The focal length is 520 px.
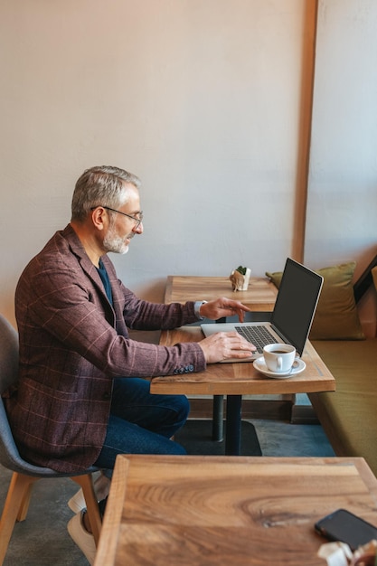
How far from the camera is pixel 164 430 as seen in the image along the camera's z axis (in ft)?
6.39

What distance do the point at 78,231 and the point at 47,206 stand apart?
3.49ft

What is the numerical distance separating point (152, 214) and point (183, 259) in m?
0.29

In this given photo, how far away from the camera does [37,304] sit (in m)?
1.48

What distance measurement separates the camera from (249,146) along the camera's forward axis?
259 cm

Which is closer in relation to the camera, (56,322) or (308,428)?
(56,322)

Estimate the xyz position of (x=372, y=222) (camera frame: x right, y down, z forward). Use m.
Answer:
(0.94, -0.31, 2.64)

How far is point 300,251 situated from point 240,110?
2.55 feet

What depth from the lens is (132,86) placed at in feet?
8.30

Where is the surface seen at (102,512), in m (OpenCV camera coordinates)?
(-0.28, 0.73, 1.65)

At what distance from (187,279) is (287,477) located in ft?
5.39

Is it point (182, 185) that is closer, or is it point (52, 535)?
point (52, 535)

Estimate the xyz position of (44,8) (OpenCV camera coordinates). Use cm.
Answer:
(-69, -131, 246)

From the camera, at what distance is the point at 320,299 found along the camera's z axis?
2.60 meters

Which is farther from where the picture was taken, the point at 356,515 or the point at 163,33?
the point at 163,33

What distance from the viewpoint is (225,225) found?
105 inches

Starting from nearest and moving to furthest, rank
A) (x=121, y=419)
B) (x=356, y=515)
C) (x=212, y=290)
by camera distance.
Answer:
(x=356, y=515), (x=121, y=419), (x=212, y=290)

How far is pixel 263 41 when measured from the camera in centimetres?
248

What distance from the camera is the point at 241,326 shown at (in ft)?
6.09

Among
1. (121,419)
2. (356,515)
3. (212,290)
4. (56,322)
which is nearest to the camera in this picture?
(356,515)

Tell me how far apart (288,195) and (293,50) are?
69cm

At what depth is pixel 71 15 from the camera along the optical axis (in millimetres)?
2467

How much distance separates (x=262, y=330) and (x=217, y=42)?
1478mm
